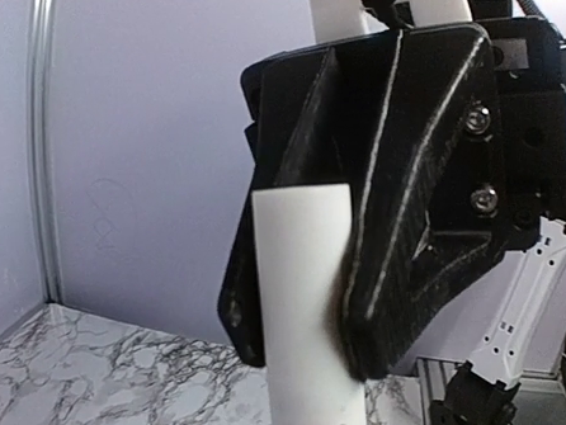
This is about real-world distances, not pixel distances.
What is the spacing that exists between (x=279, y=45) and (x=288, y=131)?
1.824 feet

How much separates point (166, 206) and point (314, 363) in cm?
67.1

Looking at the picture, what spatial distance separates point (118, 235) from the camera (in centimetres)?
73.3

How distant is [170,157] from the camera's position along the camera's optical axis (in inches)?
26.56

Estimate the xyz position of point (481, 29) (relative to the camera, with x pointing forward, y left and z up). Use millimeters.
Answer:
(85, -44, 43)

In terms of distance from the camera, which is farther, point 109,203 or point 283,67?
point 109,203

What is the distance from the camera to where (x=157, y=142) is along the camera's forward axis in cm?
67.1

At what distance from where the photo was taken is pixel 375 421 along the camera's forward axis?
53.9 cm

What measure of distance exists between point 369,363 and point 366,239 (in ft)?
0.06

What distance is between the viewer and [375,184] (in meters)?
0.07

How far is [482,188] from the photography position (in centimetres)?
10.1

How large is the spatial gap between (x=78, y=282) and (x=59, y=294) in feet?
0.21

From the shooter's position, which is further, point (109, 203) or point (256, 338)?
point (109, 203)

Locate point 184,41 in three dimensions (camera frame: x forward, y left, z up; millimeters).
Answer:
(617, 153, 265)

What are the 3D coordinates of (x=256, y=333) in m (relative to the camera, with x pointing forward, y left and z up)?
(0.066, 0.004, -0.019)

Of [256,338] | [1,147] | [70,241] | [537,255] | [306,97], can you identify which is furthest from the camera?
[70,241]

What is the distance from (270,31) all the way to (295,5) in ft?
0.17

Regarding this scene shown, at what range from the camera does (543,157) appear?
105 millimetres

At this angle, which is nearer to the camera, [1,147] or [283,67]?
[283,67]

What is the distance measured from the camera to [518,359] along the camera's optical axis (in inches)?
15.74

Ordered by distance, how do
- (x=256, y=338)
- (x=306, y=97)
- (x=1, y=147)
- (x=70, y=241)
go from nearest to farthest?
(x=256, y=338) < (x=306, y=97) < (x=1, y=147) < (x=70, y=241)

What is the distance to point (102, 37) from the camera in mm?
638

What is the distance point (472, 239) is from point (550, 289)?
0.37 metres
